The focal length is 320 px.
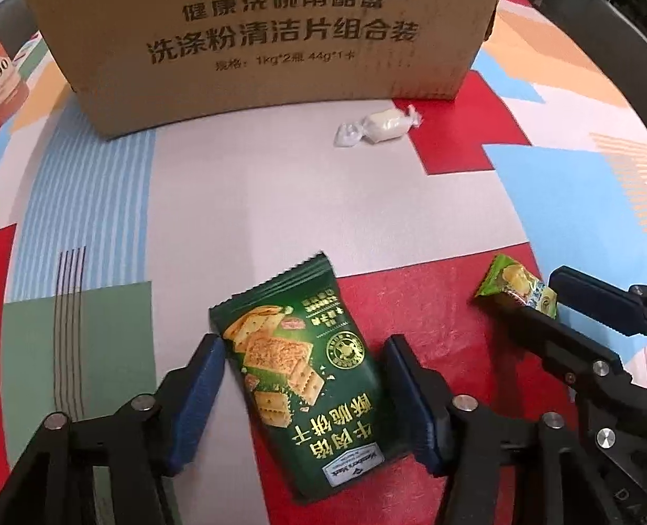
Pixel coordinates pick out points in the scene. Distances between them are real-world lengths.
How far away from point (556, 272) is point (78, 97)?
0.26m

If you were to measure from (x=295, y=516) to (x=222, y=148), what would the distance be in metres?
0.18

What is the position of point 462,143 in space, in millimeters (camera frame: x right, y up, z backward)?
(84, 71, -172)

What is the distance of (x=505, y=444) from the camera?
0.06 meters

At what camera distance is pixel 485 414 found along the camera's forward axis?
0.237 feet

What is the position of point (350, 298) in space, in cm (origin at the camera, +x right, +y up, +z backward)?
(1.1, -1.5, -13.3)

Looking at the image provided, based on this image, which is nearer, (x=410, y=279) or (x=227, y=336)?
(x=227, y=336)

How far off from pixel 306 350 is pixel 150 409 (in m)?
0.06

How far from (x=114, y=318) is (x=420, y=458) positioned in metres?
0.13

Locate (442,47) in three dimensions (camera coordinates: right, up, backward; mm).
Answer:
(68, 118, -140)

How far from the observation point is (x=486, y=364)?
0.408ft

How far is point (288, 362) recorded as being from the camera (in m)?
0.11

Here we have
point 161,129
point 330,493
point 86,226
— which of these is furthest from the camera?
point 161,129

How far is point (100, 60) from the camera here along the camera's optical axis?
0.11 metres

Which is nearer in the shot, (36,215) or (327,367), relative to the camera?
(327,367)

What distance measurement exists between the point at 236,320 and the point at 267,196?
6.2 centimetres

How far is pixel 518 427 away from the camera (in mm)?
68

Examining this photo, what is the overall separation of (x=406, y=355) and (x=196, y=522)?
0.11m

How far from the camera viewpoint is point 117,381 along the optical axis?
0.11 meters

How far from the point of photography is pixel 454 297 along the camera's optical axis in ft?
0.44

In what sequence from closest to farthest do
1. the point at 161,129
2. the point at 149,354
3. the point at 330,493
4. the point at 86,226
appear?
the point at 330,493, the point at 149,354, the point at 86,226, the point at 161,129

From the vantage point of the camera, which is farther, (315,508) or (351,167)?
(351,167)

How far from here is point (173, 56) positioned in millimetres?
120
